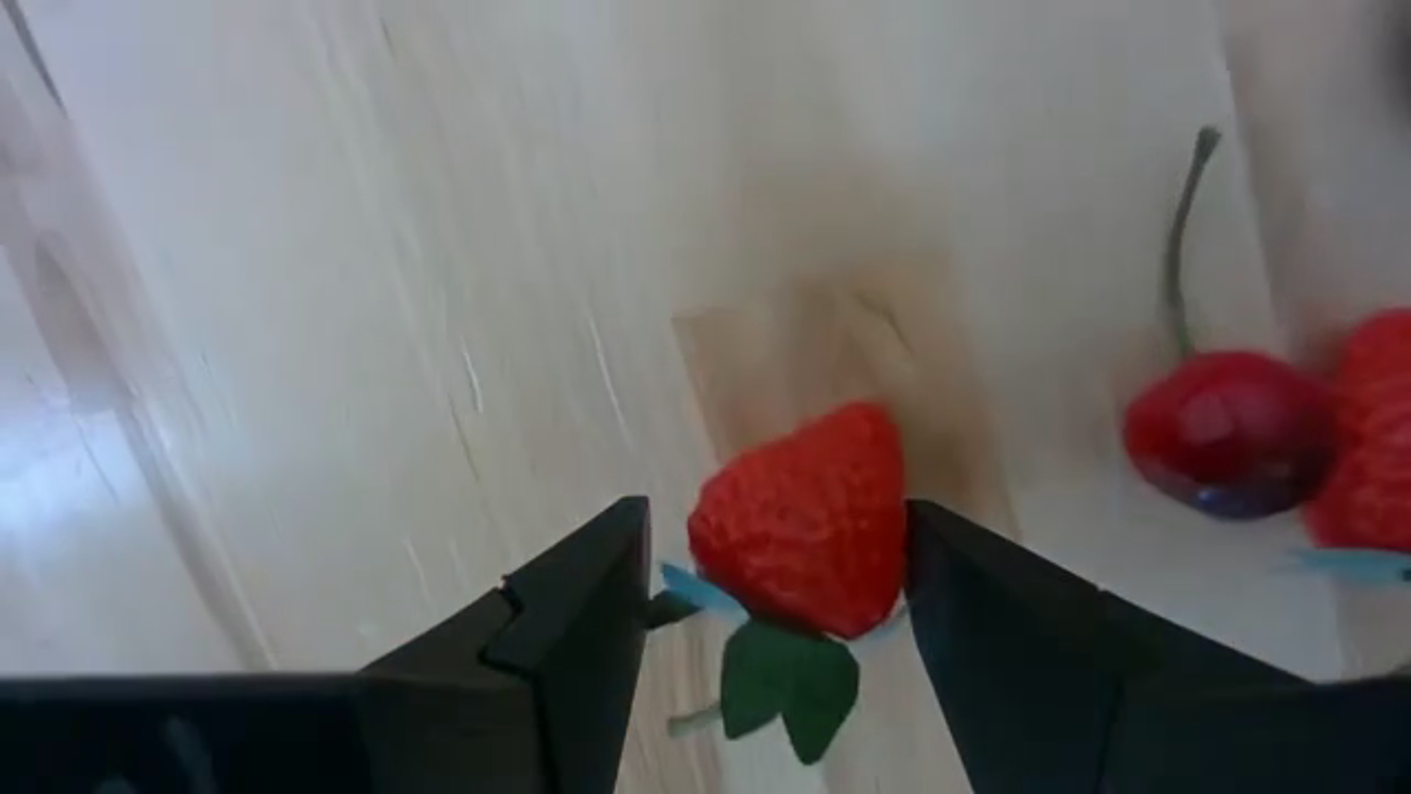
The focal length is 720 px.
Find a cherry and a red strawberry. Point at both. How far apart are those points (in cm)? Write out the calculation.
Cherry: at (1226, 428), depth ≈ 9.7 cm
Red strawberry: at (796, 528), depth ≈ 9.8 cm
Gap across the image ≈ 6.1 cm
Depth gap = 9.8 - 9.7 = 0.1 cm
Straight-line distance = √(gap across the image² + depth gap²) = √(6.1² + 0.1²) = 6.1 cm
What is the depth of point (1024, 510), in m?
0.12
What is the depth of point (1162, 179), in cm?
10.7
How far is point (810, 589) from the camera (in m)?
0.10
